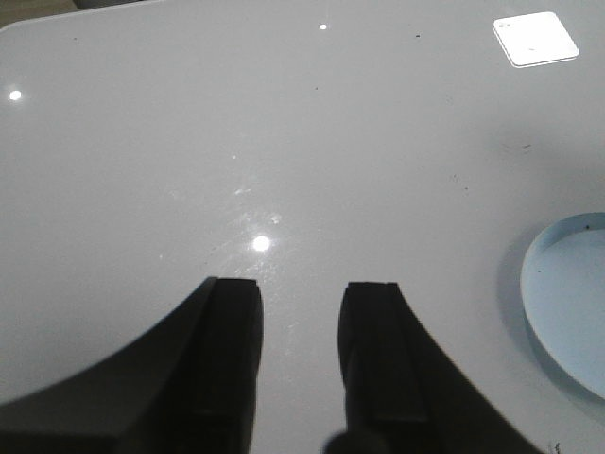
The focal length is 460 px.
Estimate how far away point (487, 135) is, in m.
0.54
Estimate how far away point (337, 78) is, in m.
0.61
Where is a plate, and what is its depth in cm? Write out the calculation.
Pixel: (563, 264)
Opposite edges: (562, 219), (562, 368)
Size in pixels = 368 - 219 = 149 px
Physical size ≈ 14.3 cm
Distance from the camera = focal length * physical size / size in pixels = 460 * 14.3 / 149 = 44.1 cm
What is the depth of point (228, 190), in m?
0.53
